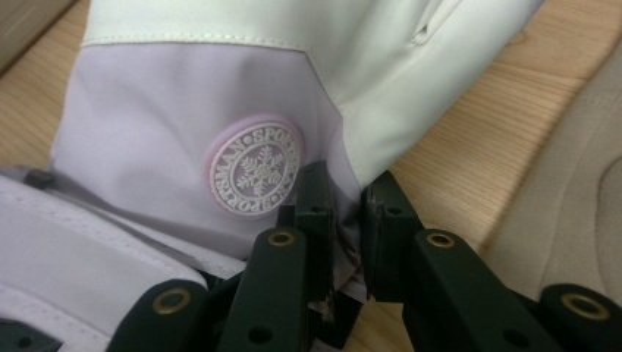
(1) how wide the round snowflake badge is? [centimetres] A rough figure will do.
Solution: About 2 cm.
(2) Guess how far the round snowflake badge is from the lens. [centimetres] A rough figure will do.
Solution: I'd say 8 cm.
